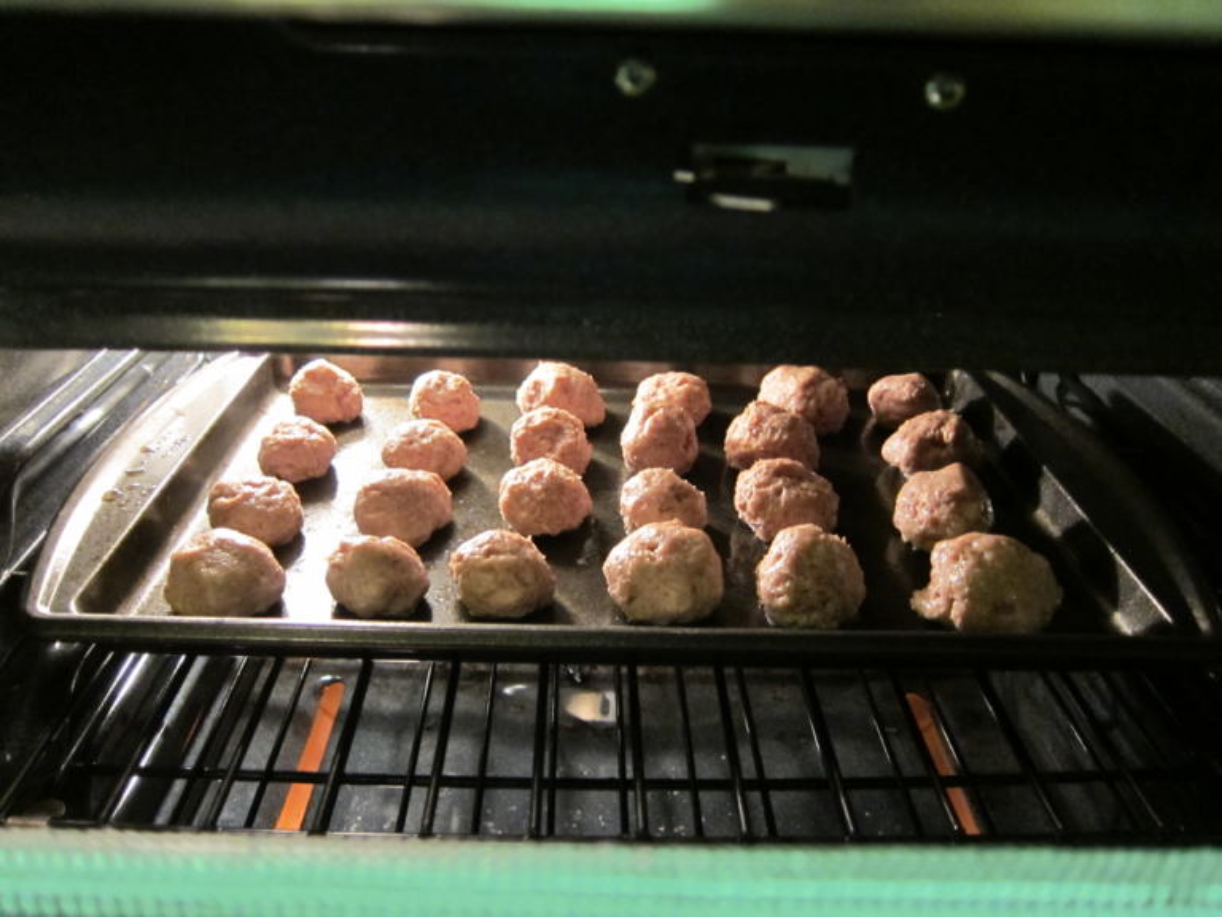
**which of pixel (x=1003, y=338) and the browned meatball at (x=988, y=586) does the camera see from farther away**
The browned meatball at (x=988, y=586) is the more distant one.

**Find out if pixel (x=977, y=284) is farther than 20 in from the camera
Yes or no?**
no

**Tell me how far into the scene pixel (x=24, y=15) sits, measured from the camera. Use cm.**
25.7 cm from the camera.

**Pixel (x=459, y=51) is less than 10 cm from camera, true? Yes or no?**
no

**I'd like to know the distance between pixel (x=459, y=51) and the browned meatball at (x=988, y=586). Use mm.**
About 272 mm apart.

